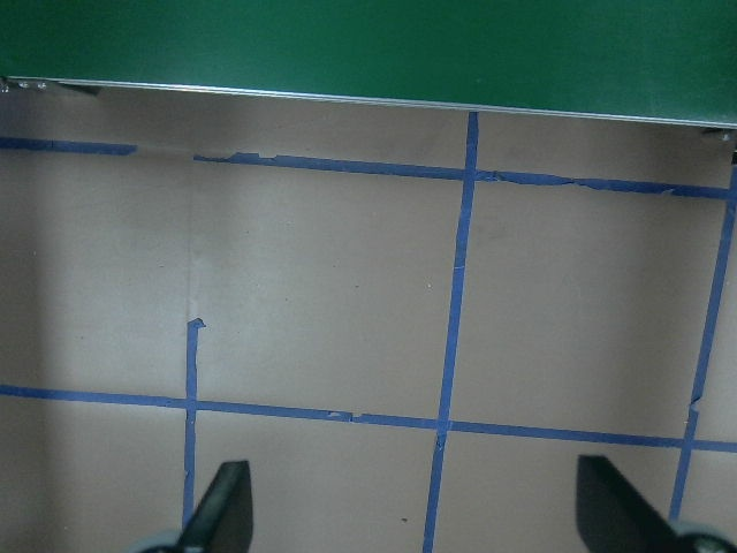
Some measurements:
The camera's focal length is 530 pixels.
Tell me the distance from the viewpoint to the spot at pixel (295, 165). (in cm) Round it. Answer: About 48 centimeters
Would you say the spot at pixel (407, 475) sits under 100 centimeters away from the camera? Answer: Yes
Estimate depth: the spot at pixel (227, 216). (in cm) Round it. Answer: About 49 centimeters
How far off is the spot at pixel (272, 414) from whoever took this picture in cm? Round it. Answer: About 52 centimeters
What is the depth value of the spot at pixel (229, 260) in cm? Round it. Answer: About 50 centimeters
